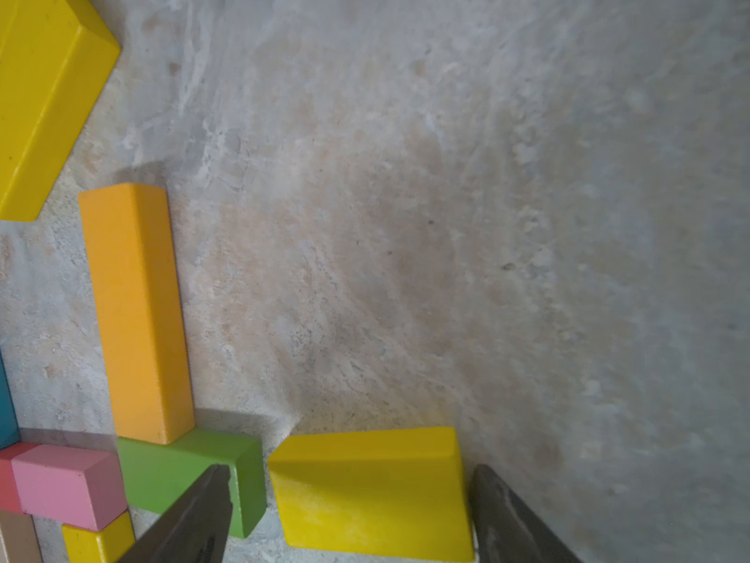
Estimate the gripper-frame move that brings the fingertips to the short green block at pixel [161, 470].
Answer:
Move the gripper 7.3 cm to the left, 2.3 cm down and 1.9 cm forward.
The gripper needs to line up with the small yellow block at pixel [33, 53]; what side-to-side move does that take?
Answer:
Should be 11.7 cm to the left.
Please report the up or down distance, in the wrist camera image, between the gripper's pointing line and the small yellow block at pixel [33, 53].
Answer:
You need 11.1 cm up.
